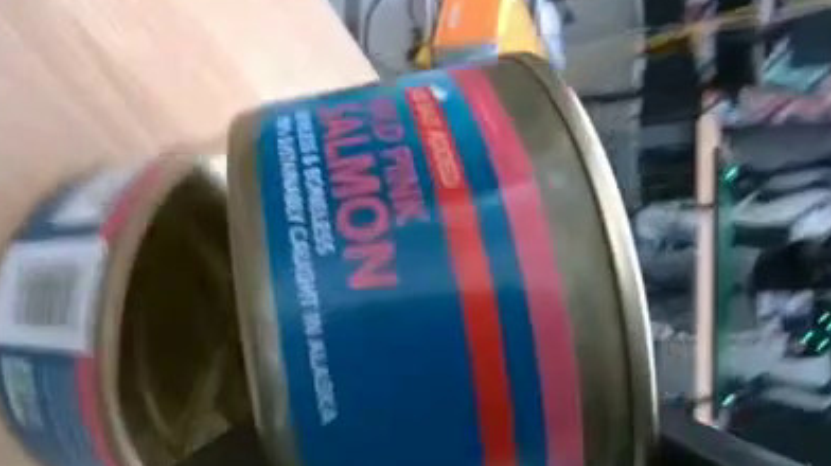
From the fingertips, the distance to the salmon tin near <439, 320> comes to 3.6 centimetres.
